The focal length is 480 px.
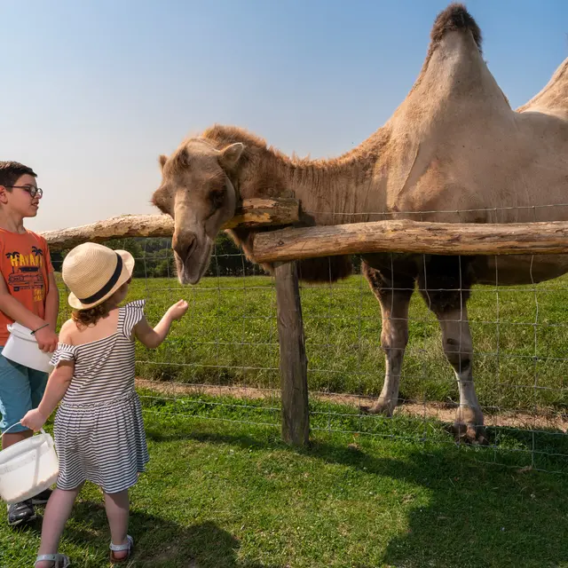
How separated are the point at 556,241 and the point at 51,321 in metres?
3.30

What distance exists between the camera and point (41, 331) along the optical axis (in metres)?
2.88

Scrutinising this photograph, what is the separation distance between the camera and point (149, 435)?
4.29 m

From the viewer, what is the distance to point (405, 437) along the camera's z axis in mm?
4027

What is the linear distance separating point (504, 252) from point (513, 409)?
7.27 ft

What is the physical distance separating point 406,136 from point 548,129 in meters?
1.42

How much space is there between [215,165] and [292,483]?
103 inches

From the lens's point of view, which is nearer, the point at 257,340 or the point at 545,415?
the point at 545,415

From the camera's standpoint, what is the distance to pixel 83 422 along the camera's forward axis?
2500 millimetres

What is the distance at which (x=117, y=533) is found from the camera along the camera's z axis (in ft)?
8.48

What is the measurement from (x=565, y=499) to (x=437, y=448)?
94 cm

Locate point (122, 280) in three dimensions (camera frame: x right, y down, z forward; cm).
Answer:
(-87, -2, 258)

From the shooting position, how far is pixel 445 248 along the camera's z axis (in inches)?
129

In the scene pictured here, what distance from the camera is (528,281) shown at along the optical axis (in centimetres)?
473

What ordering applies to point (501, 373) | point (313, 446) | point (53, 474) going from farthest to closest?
point (501, 373) > point (313, 446) > point (53, 474)

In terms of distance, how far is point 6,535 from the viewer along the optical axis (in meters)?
2.90

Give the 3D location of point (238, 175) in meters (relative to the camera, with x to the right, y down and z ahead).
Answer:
(-0.42, -0.99, 4.39)

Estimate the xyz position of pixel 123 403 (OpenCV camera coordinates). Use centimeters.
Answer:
(-86, 64, 259)

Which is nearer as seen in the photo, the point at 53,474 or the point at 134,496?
the point at 53,474

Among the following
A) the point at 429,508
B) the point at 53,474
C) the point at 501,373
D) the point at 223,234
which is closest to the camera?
the point at 53,474

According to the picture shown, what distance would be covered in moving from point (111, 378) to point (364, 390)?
136 inches

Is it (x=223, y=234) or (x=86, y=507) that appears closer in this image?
(x=86, y=507)

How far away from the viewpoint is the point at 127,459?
8.32ft
